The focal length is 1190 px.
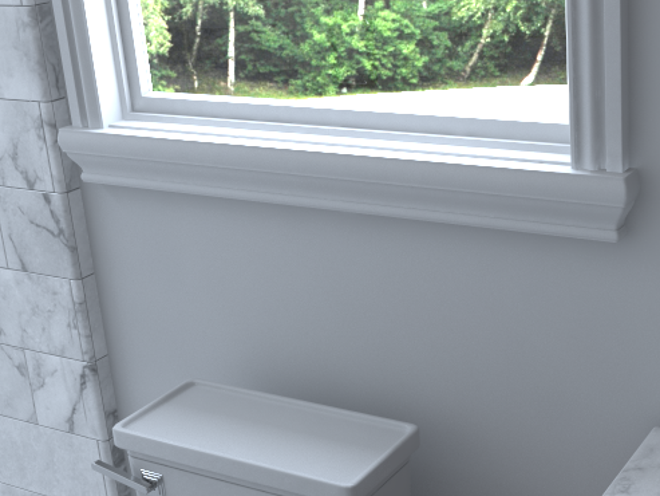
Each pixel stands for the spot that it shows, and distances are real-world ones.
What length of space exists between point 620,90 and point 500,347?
451mm

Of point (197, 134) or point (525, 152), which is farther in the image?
point (197, 134)

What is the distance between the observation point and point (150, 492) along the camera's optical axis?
6.15 feet

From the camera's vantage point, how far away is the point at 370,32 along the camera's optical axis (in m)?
13.7

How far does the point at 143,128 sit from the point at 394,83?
1189cm

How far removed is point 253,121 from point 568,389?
653 mm

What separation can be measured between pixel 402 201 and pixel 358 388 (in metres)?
0.36

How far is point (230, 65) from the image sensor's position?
1389 cm

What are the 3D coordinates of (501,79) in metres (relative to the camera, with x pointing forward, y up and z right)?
(13.50, 1.93, 1.97)

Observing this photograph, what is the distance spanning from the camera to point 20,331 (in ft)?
14.9

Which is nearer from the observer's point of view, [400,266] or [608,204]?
[608,204]

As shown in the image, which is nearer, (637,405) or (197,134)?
(637,405)

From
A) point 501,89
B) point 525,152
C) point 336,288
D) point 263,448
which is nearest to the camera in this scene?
point 525,152

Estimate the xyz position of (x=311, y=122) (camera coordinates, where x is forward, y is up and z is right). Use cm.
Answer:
(186, 19, -3)

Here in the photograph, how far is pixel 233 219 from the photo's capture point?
1959 mm

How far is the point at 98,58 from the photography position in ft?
6.54

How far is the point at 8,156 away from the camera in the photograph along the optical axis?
4691mm

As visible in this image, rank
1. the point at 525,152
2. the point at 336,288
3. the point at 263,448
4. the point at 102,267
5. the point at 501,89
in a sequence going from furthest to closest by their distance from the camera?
the point at 501,89 > the point at 102,267 > the point at 336,288 > the point at 263,448 > the point at 525,152

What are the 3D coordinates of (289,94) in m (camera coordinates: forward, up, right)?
(13.88, 1.78, -0.46)

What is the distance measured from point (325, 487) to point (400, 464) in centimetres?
15

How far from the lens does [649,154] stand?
152 cm

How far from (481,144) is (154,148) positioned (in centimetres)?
56

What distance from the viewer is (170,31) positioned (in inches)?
545
